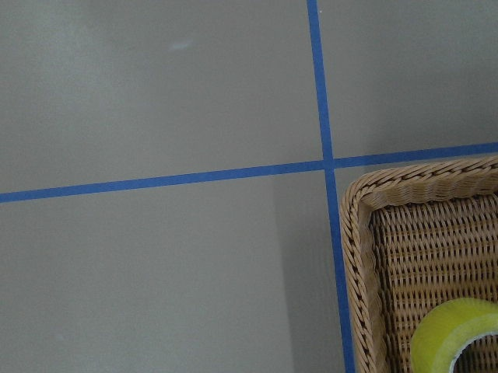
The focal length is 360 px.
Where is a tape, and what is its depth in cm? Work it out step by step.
Position in the image: (459, 322)
Edge pixels: (413, 335), (488, 335)
Span in the image = 488 - 413 = 75 px
Physical span ≈ 6.4 cm
Depth = focal length · physical span / span in the image = 360 · 6.4 / 75 = 30.7 cm
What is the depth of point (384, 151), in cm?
37.4
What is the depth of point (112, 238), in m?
0.395
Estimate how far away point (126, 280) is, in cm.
39.2
